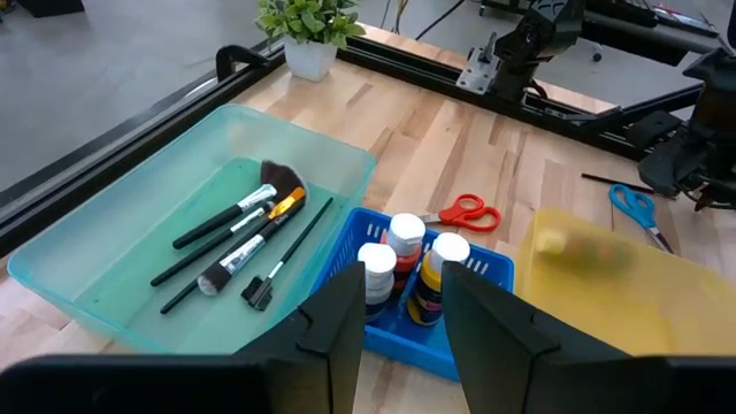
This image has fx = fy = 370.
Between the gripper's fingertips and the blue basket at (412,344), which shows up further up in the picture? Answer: The gripper's fingertips.
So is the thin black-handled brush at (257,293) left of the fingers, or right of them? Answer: Left.
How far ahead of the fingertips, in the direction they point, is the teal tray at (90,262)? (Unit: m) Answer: Around 0.182 meters.
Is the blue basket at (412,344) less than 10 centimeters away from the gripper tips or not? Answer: No.
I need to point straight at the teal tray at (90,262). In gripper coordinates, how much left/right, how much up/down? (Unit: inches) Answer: 9.8 inches left, 3.7 inches down.
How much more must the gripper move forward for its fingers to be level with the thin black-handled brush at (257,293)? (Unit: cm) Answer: Around 18.5 centimeters.
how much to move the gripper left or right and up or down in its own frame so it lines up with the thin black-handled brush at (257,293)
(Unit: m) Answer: 0.111 meters left, 0.124 meters down.
